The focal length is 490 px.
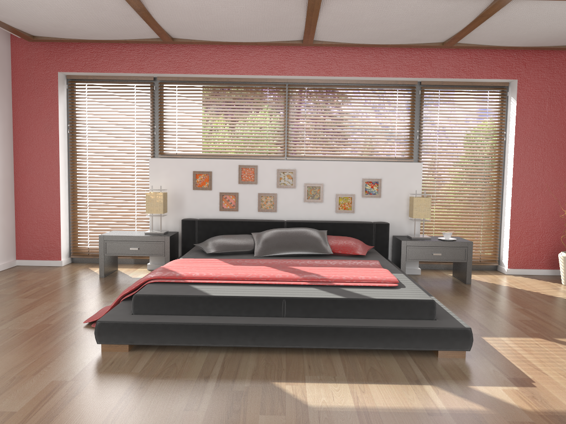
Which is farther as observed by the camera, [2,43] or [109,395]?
[2,43]

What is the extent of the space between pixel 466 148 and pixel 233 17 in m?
2.97

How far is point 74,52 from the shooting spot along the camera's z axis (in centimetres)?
522

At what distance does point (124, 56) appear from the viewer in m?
5.22

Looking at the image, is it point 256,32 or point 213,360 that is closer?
point 213,360

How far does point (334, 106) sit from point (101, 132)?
2.61m

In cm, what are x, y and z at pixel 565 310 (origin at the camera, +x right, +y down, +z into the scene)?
(227, 79, 394)

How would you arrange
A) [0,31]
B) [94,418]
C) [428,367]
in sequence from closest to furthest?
[94,418] < [428,367] < [0,31]

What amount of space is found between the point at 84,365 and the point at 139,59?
3578 mm

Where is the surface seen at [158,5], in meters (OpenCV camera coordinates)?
(-0.98, -1.63, 3.88)

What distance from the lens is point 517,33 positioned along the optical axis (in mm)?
4338

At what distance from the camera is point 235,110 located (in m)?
5.43

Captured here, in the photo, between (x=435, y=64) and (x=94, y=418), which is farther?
(x=435, y=64)

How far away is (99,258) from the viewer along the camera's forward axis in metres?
4.84

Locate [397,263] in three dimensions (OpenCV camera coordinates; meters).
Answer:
(1.16, 0.53, 4.98)

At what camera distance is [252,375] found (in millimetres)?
2571

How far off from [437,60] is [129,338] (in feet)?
13.7

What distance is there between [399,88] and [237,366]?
3.87 meters

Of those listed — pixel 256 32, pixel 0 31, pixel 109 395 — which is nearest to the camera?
pixel 109 395

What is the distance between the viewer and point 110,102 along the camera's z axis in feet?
18.0

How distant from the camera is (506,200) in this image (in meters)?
5.44

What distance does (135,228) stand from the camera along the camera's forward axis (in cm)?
553

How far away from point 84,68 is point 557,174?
5208 millimetres
